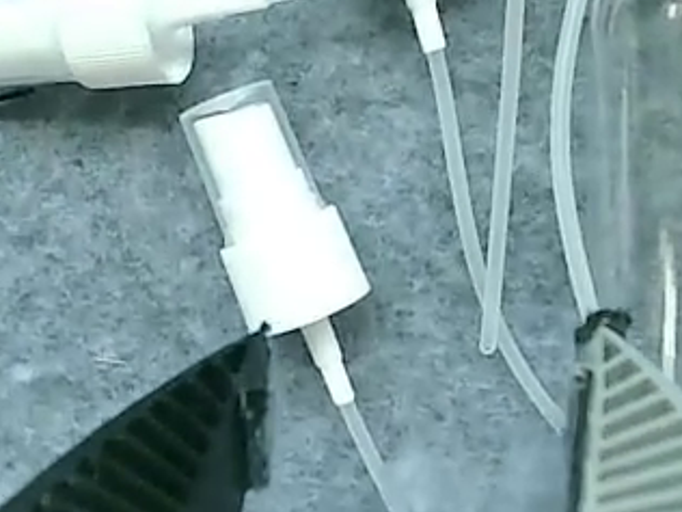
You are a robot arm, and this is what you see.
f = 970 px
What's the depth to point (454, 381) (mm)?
Roughly 187 mm.
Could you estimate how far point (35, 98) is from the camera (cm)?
Roughly 18.6 cm.
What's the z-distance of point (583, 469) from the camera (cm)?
Roughly 10.3 cm.
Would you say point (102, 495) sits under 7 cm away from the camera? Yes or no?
No.
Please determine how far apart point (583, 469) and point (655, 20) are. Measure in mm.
Roughly 97 mm.
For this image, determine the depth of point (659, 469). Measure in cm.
Roughly 10.2 cm.
